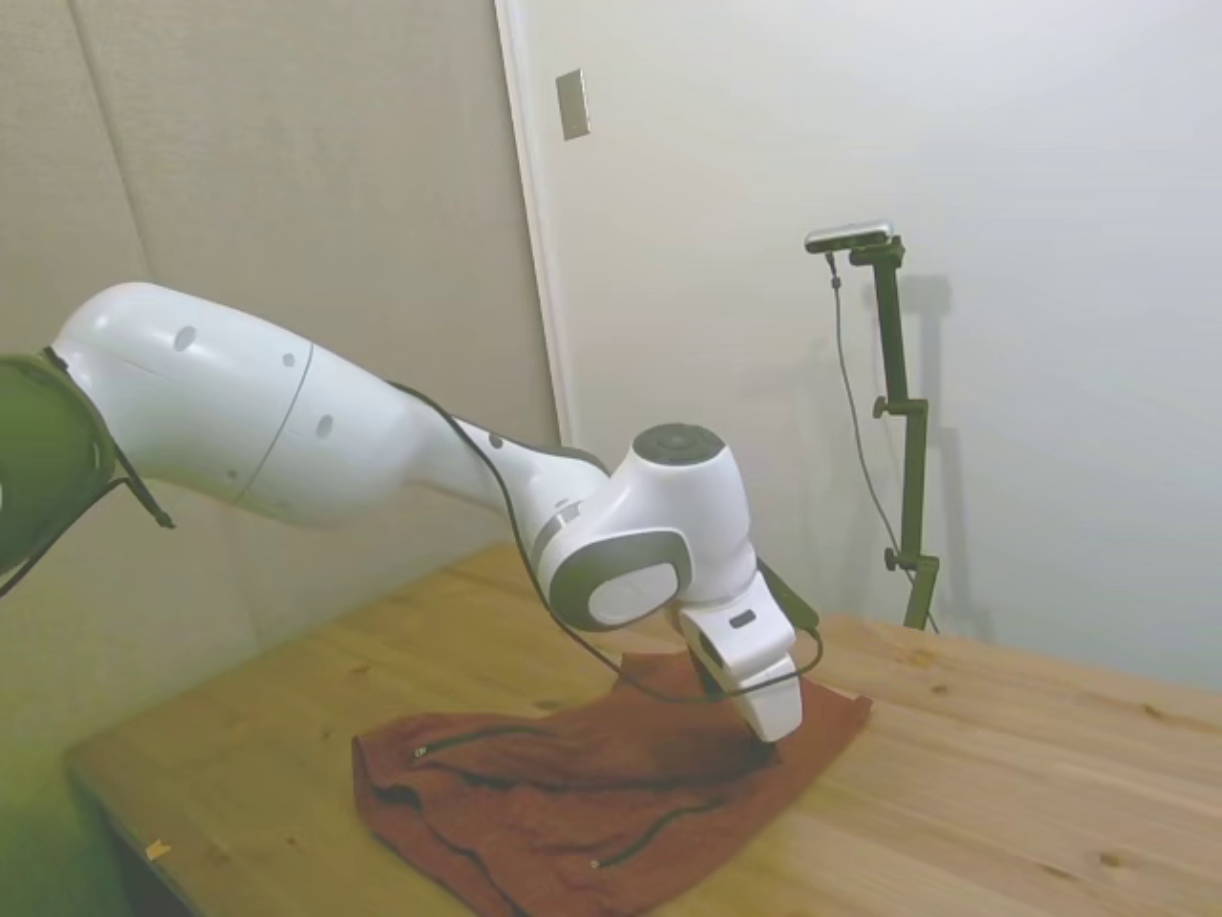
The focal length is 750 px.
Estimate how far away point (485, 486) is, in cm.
61.2
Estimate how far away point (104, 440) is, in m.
0.355
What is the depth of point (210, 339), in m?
0.397
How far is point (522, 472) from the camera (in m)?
0.625
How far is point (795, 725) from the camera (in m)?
0.612
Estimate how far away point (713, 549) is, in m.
0.575
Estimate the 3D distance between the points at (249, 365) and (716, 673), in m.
0.465
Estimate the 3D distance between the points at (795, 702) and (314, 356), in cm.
44.2
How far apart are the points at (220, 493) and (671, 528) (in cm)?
29.8
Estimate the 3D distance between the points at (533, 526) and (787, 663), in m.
0.230
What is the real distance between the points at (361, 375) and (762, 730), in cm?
41.1
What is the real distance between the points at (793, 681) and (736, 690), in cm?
6.0
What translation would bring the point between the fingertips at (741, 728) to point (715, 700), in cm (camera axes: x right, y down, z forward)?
-2.3, -1.9, 2.9
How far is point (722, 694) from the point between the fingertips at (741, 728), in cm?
4.2
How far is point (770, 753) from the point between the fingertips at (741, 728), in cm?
5.2
